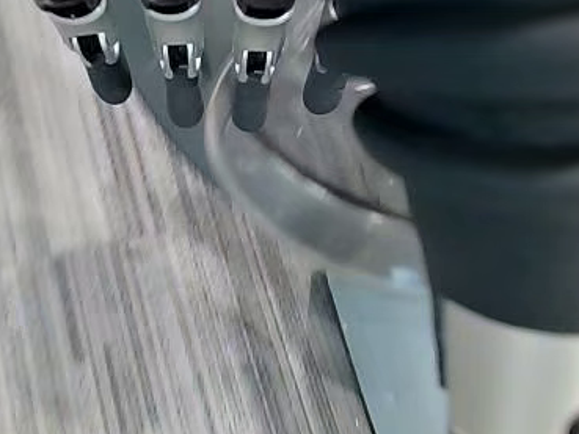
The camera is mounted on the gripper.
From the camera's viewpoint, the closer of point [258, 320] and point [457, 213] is point [457, 213].
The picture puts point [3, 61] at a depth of 57.2 centimetres.
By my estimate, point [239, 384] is 59.1 centimetres from the camera.
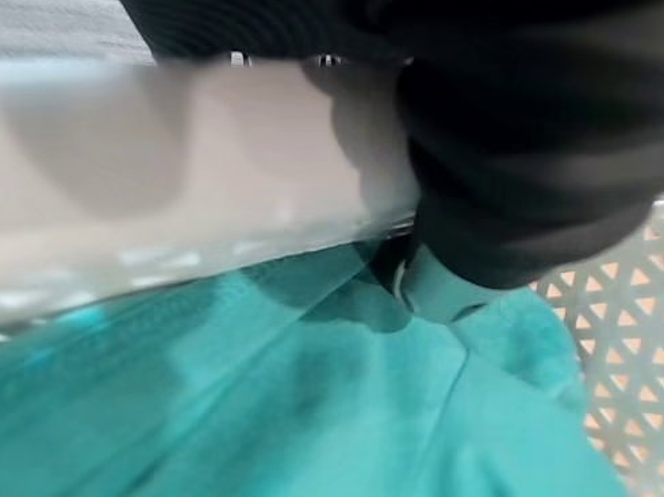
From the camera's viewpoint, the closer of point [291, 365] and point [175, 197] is point [175, 197].
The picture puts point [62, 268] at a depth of 6.7 centimetres.
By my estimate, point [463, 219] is 7.9 centimetres from the camera.
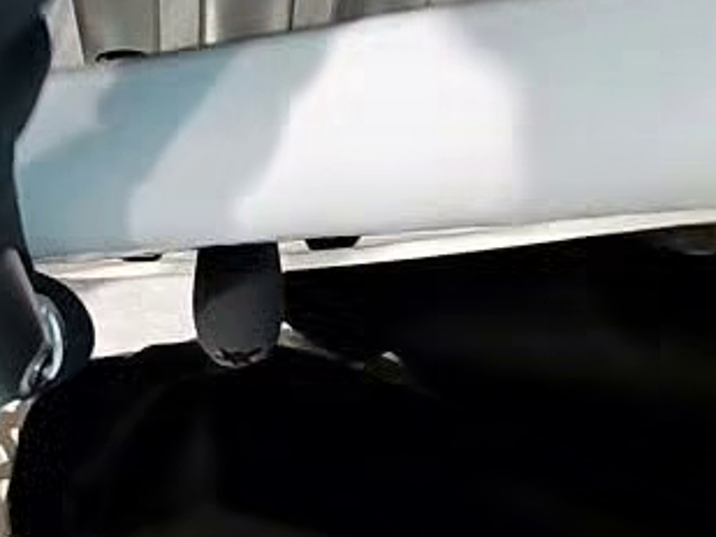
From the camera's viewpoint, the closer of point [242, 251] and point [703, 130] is point [703, 130].
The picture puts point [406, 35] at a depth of 8.2 centimetres.
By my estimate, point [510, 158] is 8.9 centimetres from the camera.
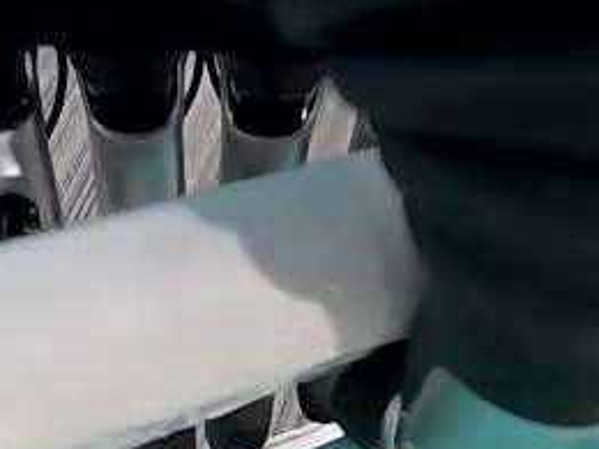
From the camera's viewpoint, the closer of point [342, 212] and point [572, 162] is point [572, 162].
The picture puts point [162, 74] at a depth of 11.4 centimetres.
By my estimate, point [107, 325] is 7.9 centimetres from the camera.
